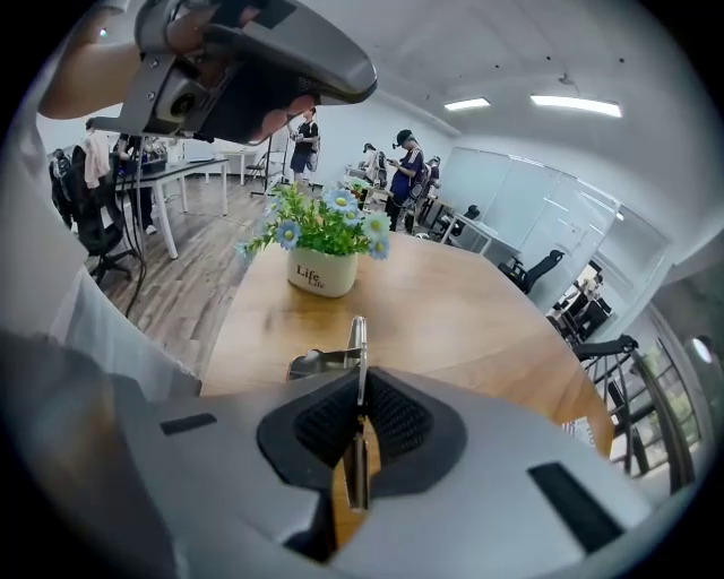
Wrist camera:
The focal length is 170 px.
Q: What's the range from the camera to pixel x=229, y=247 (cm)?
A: Roughly 143.7 centimeters from the viewpoint.
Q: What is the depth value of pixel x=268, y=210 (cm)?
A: 21.9 centimeters from the camera.
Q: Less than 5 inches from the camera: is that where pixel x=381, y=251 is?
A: no
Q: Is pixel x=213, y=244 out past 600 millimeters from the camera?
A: yes
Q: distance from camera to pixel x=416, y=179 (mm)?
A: The camera is 1701 millimeters from pixel x=416, y=179.
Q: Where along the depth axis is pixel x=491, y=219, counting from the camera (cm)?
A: Somewhere near 284.3 centimeters.
